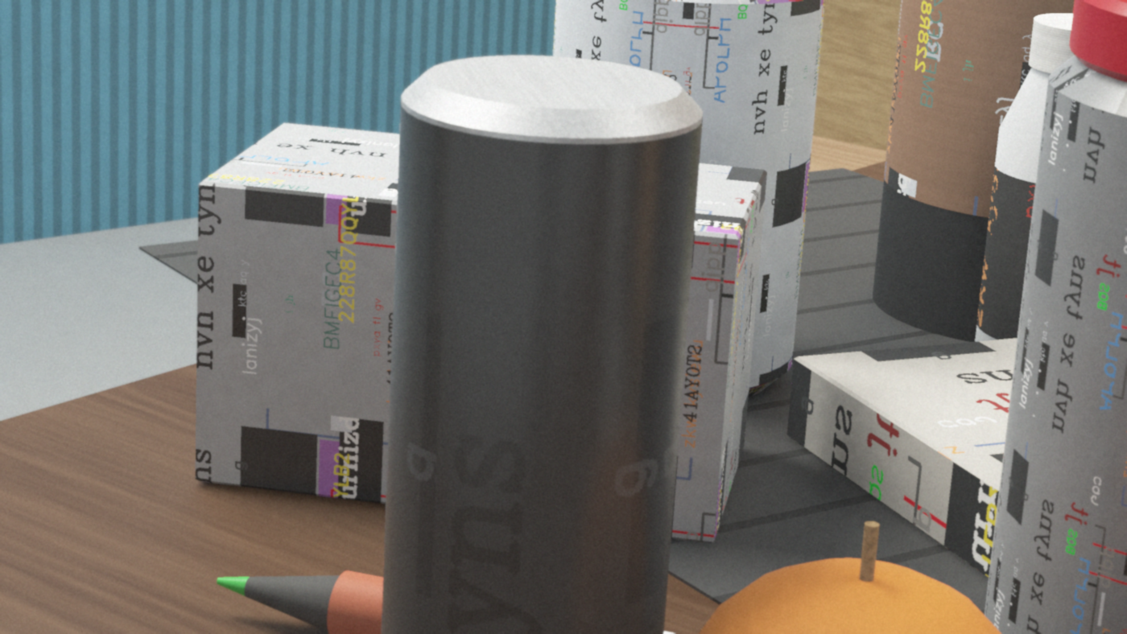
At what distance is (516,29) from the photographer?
15.187ft

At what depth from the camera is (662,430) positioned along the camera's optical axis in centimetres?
41.9

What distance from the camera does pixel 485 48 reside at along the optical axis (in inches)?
180.85

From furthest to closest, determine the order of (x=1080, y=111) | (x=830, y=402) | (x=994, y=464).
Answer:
(x=830, y=402), (x=994, y=464), (x=1080, y=111)

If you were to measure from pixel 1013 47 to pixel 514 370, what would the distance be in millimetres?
343

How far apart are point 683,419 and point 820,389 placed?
75 mm

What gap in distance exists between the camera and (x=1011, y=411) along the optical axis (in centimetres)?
49.6

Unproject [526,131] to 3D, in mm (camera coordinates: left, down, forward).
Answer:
(6, -31, 391)

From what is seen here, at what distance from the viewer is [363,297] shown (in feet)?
1.841

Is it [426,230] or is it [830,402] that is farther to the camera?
[830,402]

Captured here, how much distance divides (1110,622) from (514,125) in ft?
0.555

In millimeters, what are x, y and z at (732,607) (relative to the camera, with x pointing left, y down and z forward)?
(-29, 50, 407)

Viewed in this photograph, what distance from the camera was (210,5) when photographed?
4.177m

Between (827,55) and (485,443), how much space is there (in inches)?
170.83

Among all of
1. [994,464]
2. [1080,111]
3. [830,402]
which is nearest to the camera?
[1080,111]

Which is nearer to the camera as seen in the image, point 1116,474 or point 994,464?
point 1116,474

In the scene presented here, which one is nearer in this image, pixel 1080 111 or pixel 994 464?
pixel 1080 111

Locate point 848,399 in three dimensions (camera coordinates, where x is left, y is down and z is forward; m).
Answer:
(-0.073, 0.021, 0.606)

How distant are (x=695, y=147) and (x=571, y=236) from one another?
3.0cm

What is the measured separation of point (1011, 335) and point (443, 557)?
11.96 inches

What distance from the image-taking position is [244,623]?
509mm

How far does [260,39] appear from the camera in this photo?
167.77 inches

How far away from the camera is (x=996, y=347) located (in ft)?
2.130
